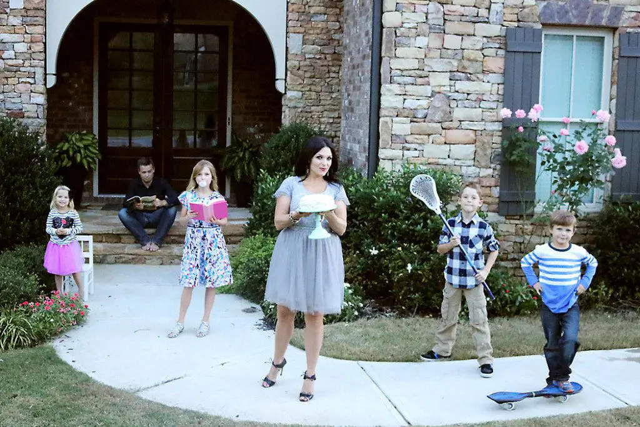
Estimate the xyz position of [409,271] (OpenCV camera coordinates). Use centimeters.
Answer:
(81, 53, 750)

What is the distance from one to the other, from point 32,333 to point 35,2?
16.2 feet

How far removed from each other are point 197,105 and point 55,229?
5431 millimetres

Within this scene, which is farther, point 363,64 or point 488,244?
point 363,64

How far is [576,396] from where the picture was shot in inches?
214

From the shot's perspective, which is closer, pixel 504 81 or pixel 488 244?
pixel 488 244

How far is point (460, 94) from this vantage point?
8547mm

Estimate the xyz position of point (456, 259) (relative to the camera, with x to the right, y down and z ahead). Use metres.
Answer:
(0.98, 0.33, 5.88)

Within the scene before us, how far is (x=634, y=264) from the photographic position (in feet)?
27.0

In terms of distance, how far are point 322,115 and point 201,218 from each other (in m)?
4.30

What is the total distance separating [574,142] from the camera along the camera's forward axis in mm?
8727

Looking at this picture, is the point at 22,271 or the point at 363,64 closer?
the point at 22,271

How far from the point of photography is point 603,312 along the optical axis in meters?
8.00

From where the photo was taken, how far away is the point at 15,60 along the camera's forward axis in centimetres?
986

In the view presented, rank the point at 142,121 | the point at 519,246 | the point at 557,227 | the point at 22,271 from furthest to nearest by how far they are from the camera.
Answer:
1. the point at 142,121
2. the point at 519,246
3. the point at 22,271
4. the point at 557,227

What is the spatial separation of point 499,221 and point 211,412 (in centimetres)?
462

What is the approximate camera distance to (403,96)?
8508 millimetres

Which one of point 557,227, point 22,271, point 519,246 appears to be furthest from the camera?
point 519,246

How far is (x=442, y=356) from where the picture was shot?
621 cm

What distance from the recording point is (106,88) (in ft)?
39.9

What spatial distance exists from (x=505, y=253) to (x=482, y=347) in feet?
10.1

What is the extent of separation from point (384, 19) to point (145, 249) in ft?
12.1

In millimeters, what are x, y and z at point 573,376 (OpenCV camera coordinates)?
(1801, 1154, 5836)
